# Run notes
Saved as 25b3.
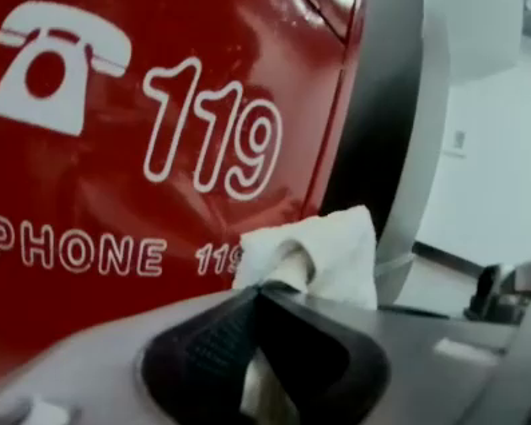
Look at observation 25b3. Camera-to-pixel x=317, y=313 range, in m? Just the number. 0.080
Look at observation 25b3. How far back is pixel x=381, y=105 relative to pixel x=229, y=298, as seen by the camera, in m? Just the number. 0.183
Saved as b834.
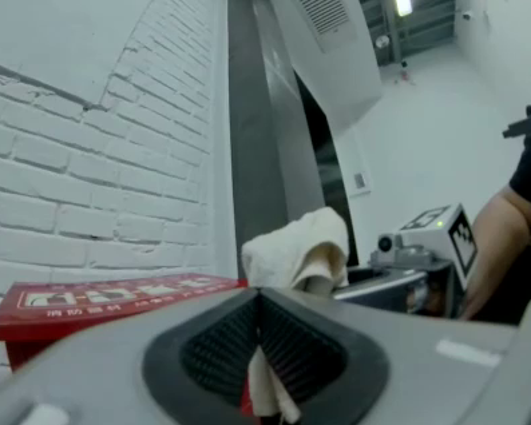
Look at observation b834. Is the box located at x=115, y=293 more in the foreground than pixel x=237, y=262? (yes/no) Yes.
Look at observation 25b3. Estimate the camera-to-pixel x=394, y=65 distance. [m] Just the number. 0.269
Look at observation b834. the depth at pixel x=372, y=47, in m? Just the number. 1.796
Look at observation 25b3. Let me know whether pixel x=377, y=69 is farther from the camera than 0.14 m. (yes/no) Yes.
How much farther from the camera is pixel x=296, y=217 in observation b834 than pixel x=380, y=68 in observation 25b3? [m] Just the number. 0.318
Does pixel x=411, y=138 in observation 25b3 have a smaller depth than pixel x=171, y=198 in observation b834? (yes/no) Yes.
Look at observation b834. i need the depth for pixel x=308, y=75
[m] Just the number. 2.248
